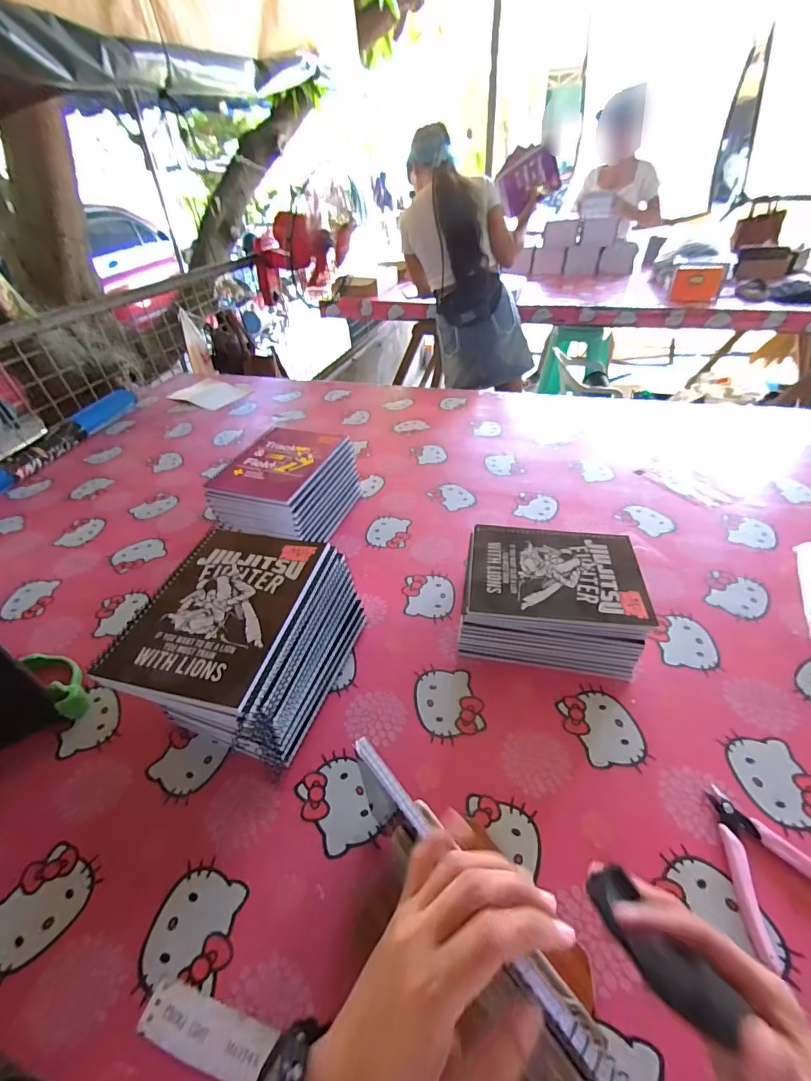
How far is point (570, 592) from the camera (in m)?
0.495
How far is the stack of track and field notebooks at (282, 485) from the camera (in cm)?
72.1
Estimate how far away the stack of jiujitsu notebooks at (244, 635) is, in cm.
47.5
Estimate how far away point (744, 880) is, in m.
0.345
